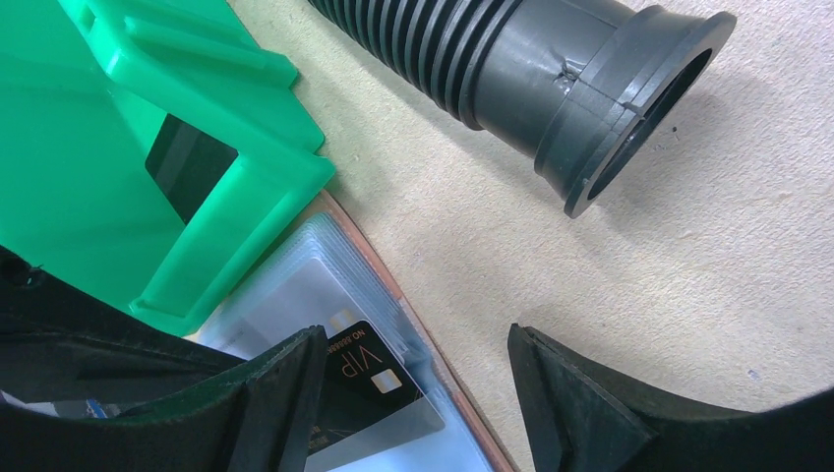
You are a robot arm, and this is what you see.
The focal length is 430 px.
Suppose a bug flipped the camera feed horizontally. Would the black card at (369, 388) then show up to the left or right of the black ribbed hose at (563, 74)? Right.
If a robot correctly reported which side of the black ribbed hose at (563, 74) the black card at (369, 388) is on, what did it report, left or right? Left.
If depth keying removed only the more distant of the black ribbed hose at (563, 74) and the black card at (369, 388), would the black card at (369, 388) disappear from the picture? Yes.
